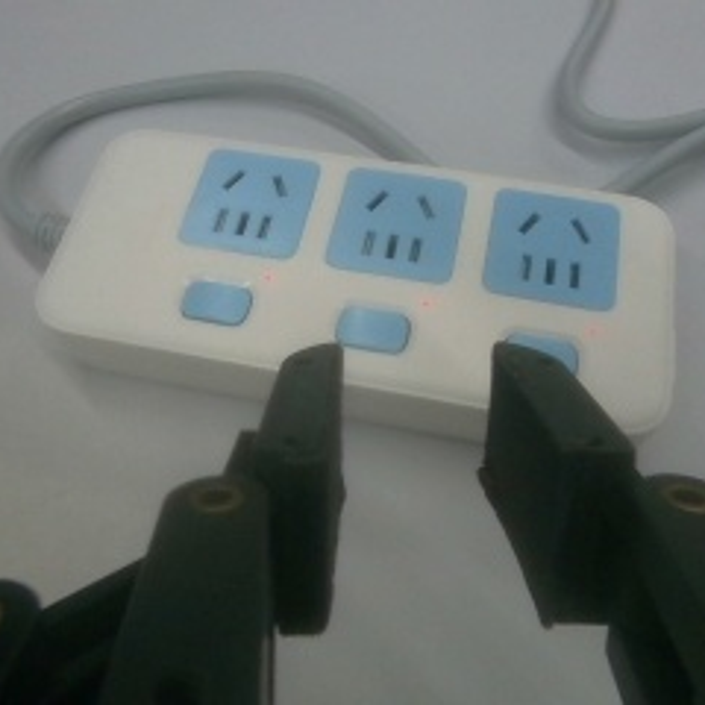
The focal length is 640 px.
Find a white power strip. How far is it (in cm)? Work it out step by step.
Location: (245, 254)
Edge pixels: (61, 243), (671, 336)
Apparent size = sqrt((671 - 61)^2 + (336 - 243)^2) = 617 px
True size: about 16.5 cm
Distance = focal length * true size / apparent size = 640 * 16.5 / 617 = 17.1 cm
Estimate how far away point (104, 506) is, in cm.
17.6
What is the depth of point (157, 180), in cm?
18.5
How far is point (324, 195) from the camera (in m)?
0.180
